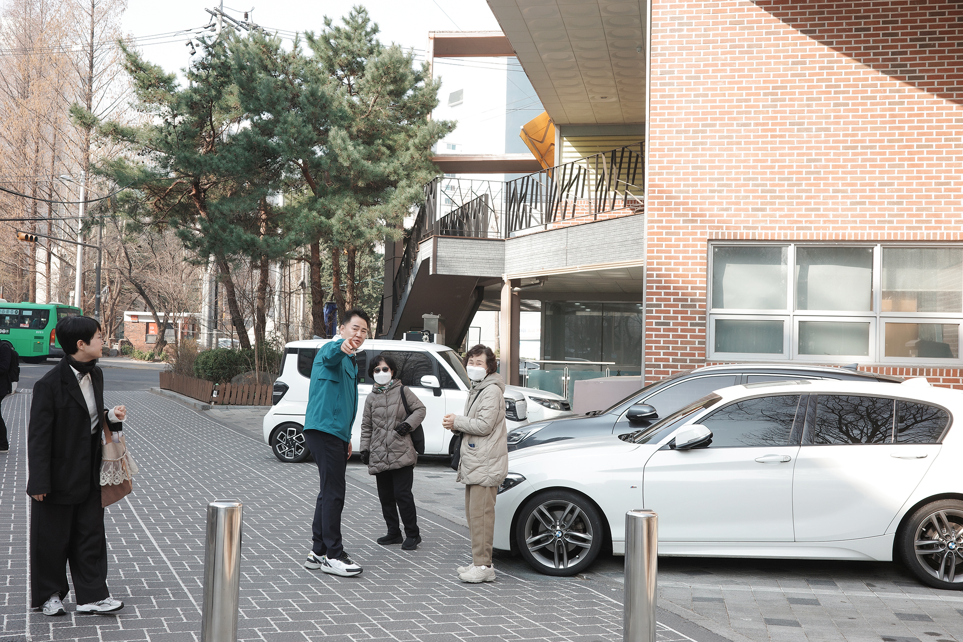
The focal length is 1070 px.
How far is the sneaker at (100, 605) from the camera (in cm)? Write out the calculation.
Opposite edges: (75, 608), (123, 604)
Actual span across the line of sight ≈ 27.8 cm
Span in the image = sqrt((123 - 75)^2 + (608 - 604)^2) = 48 px
Distance = focal length * actual span / span in the image = 1070 * 27.8 / 48 = 619.7 cm
